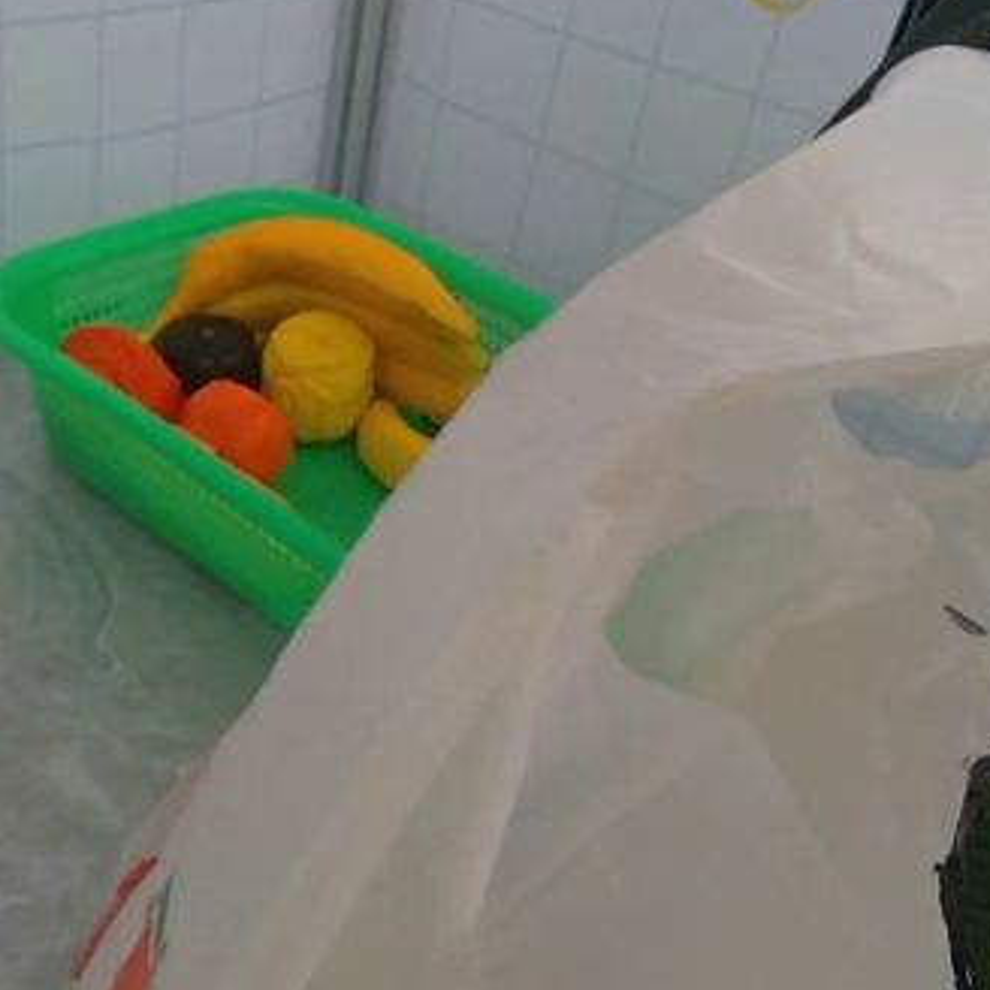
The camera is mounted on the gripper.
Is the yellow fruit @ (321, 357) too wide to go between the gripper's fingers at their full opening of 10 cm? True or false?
false
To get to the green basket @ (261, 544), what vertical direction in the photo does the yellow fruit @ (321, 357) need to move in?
down
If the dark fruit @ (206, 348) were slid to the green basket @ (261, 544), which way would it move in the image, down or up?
down
